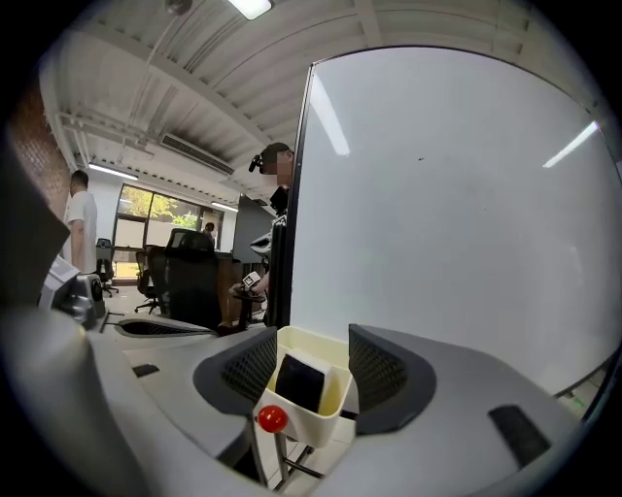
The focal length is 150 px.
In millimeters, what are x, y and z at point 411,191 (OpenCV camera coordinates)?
(139, -78, 175)

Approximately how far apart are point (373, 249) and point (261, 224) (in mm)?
1609

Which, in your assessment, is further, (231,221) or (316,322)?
(231,221)

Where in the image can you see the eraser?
(300, 381)

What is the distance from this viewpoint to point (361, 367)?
0.280ft

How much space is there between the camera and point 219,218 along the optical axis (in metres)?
2.90

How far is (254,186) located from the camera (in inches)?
105.50

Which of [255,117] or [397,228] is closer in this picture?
[397,228]

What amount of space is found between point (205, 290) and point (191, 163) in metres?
2.16

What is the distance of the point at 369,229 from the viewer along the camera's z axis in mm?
197

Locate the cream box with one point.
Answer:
(321,415)

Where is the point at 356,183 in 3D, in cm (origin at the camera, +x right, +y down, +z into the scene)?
(6.8, -9.8, 21.2)

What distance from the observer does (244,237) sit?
141.4cm

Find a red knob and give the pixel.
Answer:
(272, 420)

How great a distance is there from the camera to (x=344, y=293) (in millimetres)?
204

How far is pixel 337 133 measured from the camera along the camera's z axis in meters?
0.23

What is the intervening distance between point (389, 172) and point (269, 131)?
2.12 m

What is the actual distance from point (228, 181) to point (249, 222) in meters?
1.57

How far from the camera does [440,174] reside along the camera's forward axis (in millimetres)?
156
